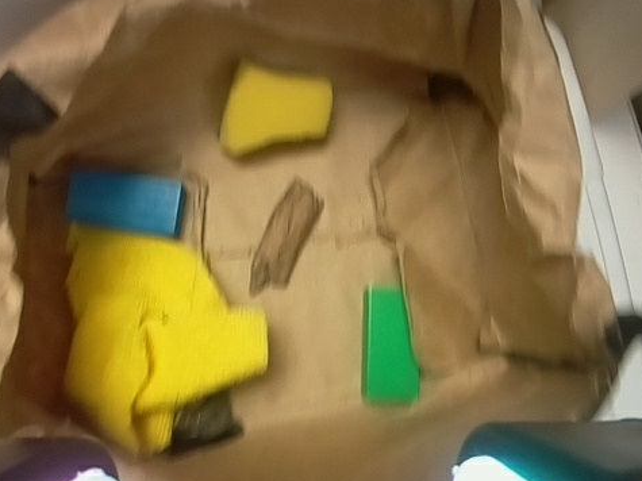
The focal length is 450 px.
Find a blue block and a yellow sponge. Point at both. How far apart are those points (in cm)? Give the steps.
Blue block: pixel (126, 201), depth ≈ 24.3 cm
Yellow sponge: pixel (273, 110), depth ≈ 23.0 cm
Gap across the image ≈ 9.2 cm
Depth gap = 24.3 − 23.0 = 1.3 cm
Distance = √(gap across the image² + depth gap²) = √(9.2² + 1.3²) = 9.3 cm
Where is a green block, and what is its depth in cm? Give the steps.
Position in the image: (389, 342)
Edge pixels: (391, 287), (391, 404)
Span in pixels = 404 − 287 = 117 px
Real span ≈ 6.4 cm
Distance = focal length × real span / span in pixels = 450 × 6.4 / 117 = 24.6 cm
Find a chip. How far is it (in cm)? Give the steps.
Position in the image: (284, 234)
Edge pixels: (258, 293), (309, 185)
Span in pixels = √((309 − 258)² + (293 − 185)²) = 119 px
Real span ≈ 6.9 cm
Distance = focal length × real span / span in pixels = 450 × 6.9 / 119 = 26.1 cm
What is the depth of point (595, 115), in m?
0.251
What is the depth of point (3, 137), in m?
0.153
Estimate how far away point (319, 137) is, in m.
0.258
